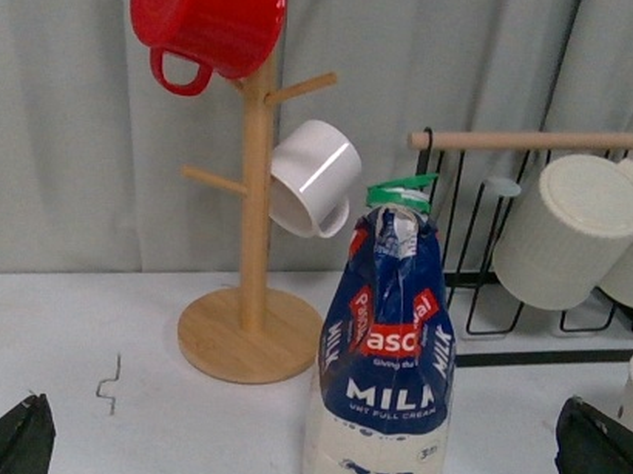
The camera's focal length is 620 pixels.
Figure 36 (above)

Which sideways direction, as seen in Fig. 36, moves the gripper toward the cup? Left.
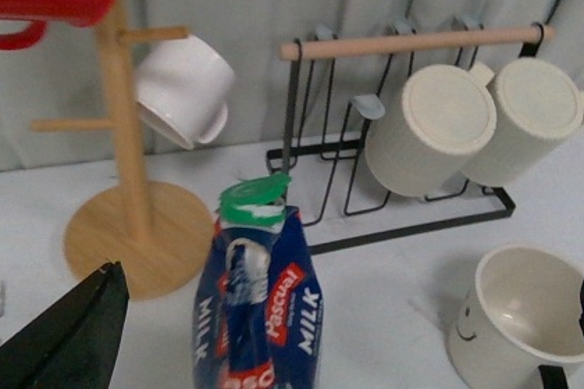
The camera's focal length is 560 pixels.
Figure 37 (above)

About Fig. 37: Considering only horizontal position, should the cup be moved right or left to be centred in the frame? Left.
